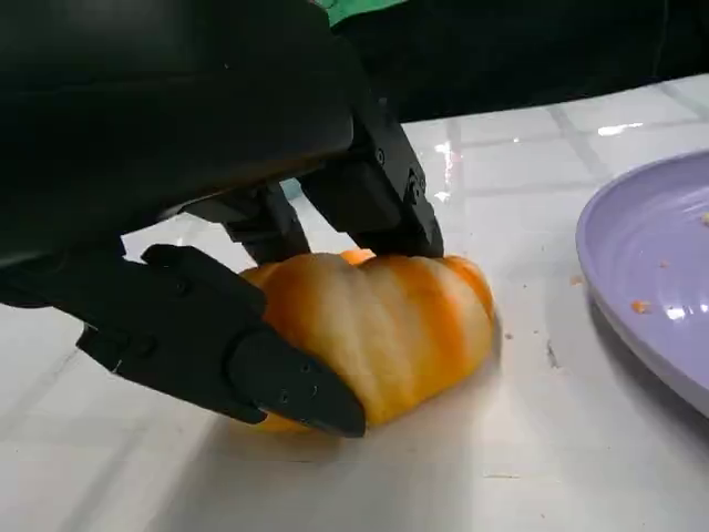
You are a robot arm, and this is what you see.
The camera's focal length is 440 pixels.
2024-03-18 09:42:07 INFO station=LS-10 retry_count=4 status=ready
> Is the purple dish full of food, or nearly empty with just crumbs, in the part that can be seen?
Nearly empty, just crumbs
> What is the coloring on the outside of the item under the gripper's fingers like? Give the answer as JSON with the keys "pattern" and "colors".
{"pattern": "alternating bands", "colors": ["golden orange", "pale cream"]}
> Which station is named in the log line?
LS-10
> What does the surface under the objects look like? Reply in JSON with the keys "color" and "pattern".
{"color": "white", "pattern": "tiled look with grayish lines"}
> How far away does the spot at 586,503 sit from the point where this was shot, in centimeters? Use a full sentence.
The spot at 586,503 appears at a camera distance of 11.2 cm.
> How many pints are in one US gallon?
8 pints
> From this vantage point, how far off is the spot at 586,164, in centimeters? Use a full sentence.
The spot at 586,164 appears at a camera distance of 28.0 cm.
